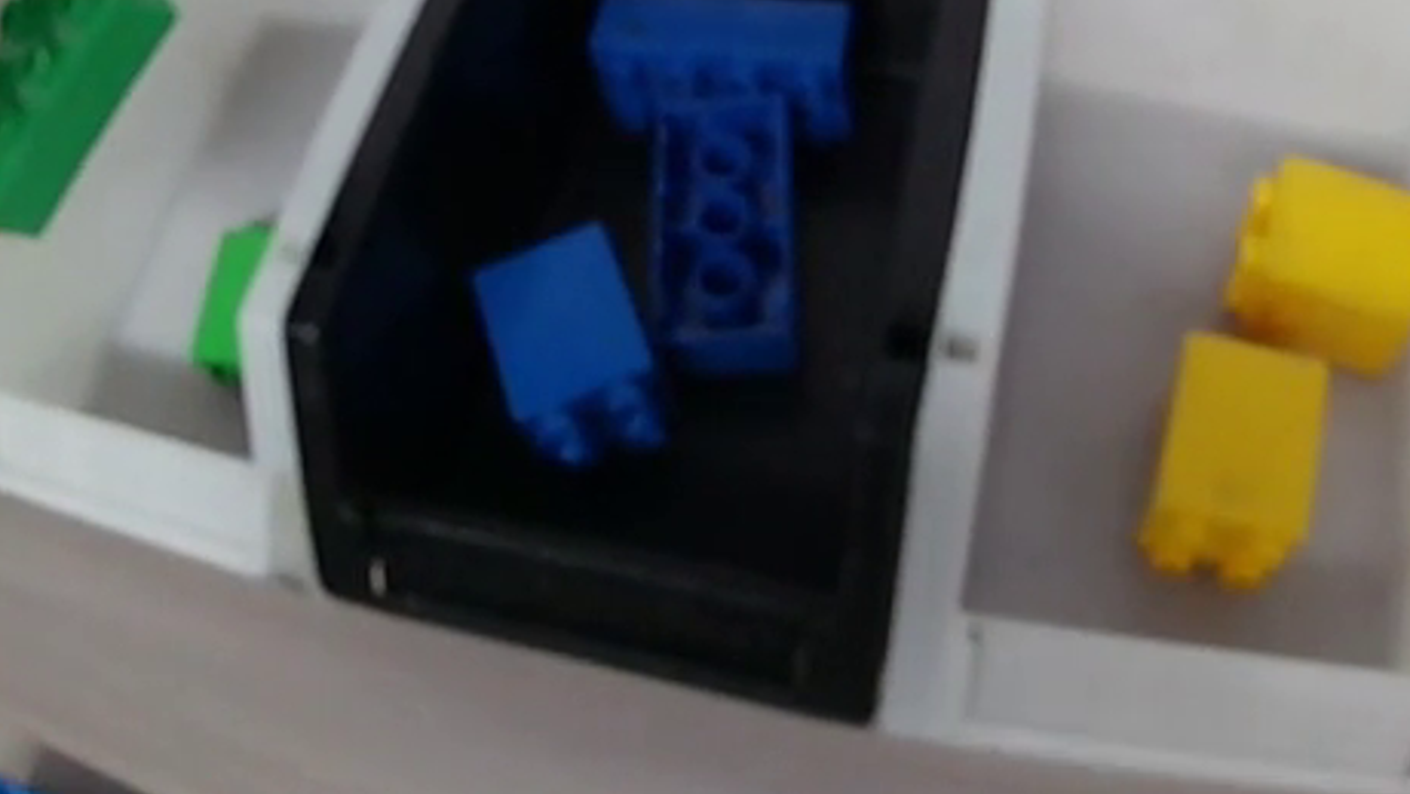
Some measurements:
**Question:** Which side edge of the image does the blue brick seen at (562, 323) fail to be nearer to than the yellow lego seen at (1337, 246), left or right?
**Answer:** Right.

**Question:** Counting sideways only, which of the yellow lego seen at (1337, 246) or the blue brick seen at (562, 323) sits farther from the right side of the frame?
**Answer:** The blue brick.

